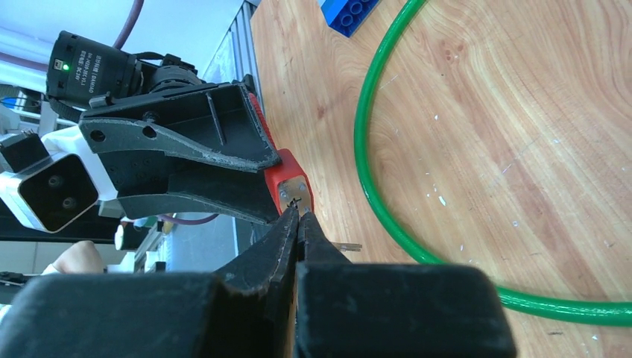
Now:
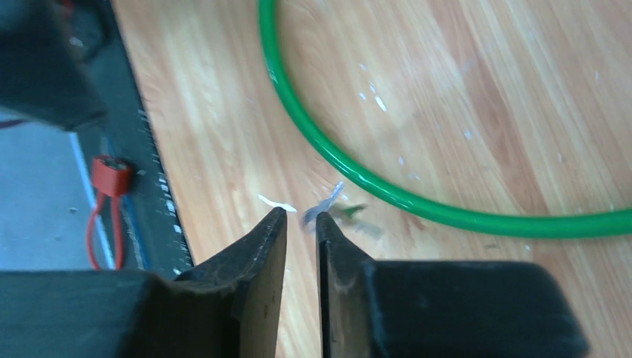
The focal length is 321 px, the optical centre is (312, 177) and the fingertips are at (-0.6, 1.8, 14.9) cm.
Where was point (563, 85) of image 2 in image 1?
[594, 178]
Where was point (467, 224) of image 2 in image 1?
[525, 307]
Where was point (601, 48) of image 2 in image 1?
[622, 146]
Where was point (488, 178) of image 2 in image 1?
[541, 264]
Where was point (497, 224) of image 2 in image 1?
[550, 307]
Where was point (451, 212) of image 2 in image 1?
[509, 294]
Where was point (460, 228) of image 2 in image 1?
[522, 312]
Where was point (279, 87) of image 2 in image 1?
[366, 189]
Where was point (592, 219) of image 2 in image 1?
out of view
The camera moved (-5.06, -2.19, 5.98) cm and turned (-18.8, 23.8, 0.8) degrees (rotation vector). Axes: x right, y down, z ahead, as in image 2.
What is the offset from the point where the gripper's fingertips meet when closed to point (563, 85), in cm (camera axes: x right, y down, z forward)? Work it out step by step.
Match in image 1: (594, 178)
Lens distortion: small
Corrected for the turn = (594, 178) rotated by (18.8, -23.8, -0.8) degrees = (420, 77)
Parallax in x = 420 − 563 = -143 px
Pixels from centre = 420 − 312 = 108 px
Depth = (focal length × move right − pixels from centre × move ahead) ÷ parallax = (321 × (-5.06) − 108 × 5.98) ÷ (-143) = (-1624.26 − 645.84) ÷ (-143) = -2270.1 ÷ (-143) = 15.9 cm
Right of the camera ≈ 12.6 cm
Down from the camera ≈ -4.6 cm
From the fingertips = (right, down, depth) − fingertips = (12.6, -4.6, 15.9) − (-0.6, 1.8, 14.9) = (13.2, -6.4, 1.0) cm
Between the fingers? no
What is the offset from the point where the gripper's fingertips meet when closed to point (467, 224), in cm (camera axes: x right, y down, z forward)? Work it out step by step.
Match in image 1: (525, 307)
Lens distortion: small
Corrected for the turn = (525, 307) rotated by (18.8, -23.8, -0.8) degrees = (360, 182)
Parallax in x = 360 − 467 = -107 px
Pixels from centre = 360 − 312 = 48 px
Depth = (focal length × move right − pixels from centre × move ahead) ÷ parallax = (321 × (-5.06) − 48 × 5.98) ÷ (-107) = (-1624.26 − 287.04) ÷ (-107) = -1911.3 ÷ (-107) = 17.9 cm
Right of the camera = (x − centre x) × depth ÷ focal length = (467 − 312) × 17.9 ÷ 321 = 8.6 cm
Down from the camera = (y − centre y) × depth ÷ focal length = (224 − 177) × 17.9 ÷ 321 = 2.6 cm
From the fingertips = (right, down, depth) − fingertips = (8.6, 2.6, 17.9) − (-0.6, 1.8, 14.9) = (9.2, 0.8, 3.0) cm
Between the fingers? no
